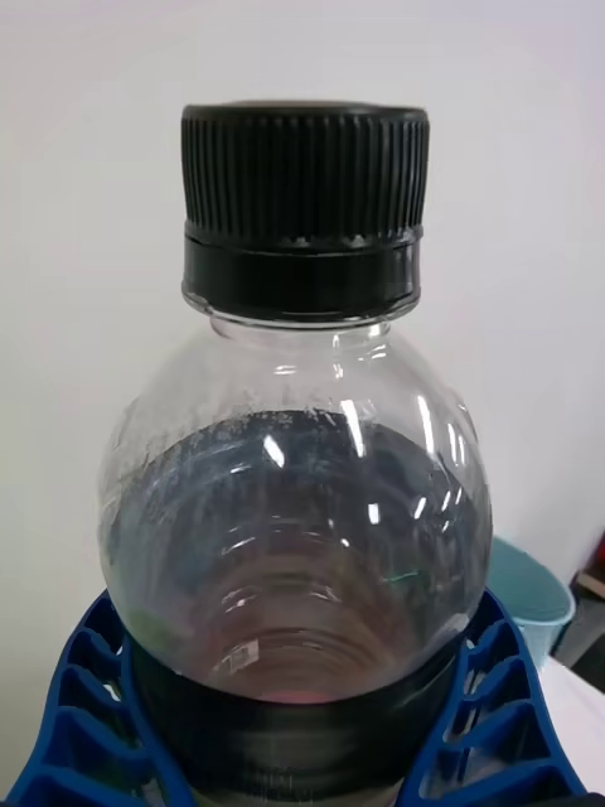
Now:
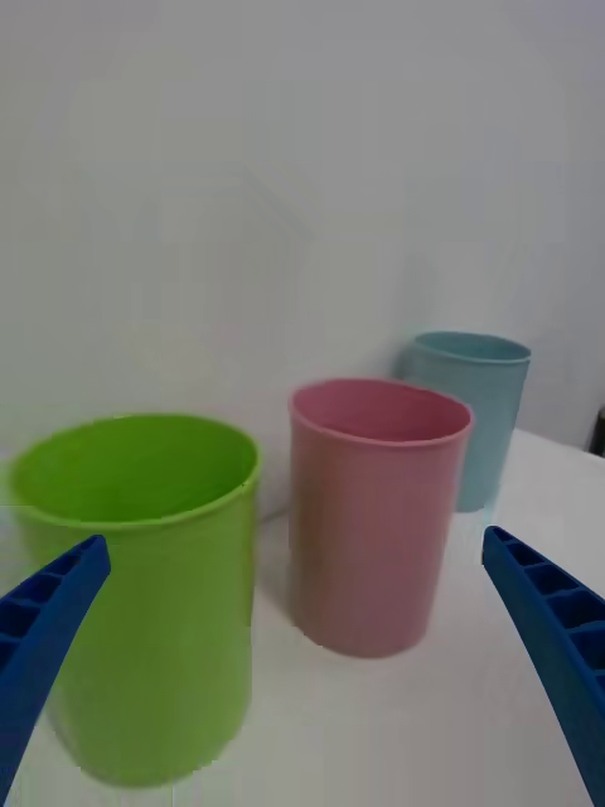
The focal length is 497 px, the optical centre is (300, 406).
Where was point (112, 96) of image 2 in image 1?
out of view
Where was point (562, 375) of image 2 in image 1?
[552, 549]
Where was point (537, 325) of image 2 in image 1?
[541, 500]
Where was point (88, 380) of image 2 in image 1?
out of view
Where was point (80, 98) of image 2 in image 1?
out of view
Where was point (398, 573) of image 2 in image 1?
out of view
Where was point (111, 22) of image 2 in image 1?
out of view
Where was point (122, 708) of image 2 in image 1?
out of view
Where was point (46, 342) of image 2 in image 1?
out of view
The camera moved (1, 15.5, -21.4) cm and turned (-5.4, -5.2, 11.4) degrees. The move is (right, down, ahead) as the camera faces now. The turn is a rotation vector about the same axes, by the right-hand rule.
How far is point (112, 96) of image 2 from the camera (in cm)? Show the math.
In image 1: out of view, so can't triangulate
Estimated depth ≈ 39.3 cm
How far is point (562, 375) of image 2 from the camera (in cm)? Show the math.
In image 1: (552, 549)
Lens distortion: small
Without the rotation = (552, 549) rotated by (5.4, 5.2, -11.4) degrees = (626, 448)
Parallax in y = 448 − 375 = 73 px
Pixels from centre = 448 − 406 = 42 px
Depth = (focal length × move down − pixels from centre × move ahead) ÷ parallax = (497 × 15.5 − 42 × (-21.4)) ÷ 73 = (7703.5 − (-898.8)) ÷ 73 = 8602.3 ÷ 73 = 117.8 cm
